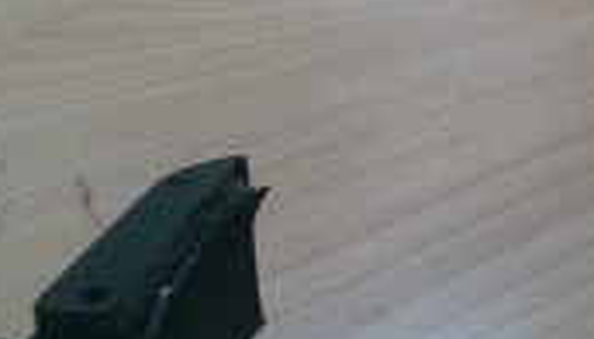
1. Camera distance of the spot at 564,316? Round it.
18 cm.
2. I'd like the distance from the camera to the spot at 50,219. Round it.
20 cm.
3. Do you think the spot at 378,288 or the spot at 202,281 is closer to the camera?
The spot at 202,281.
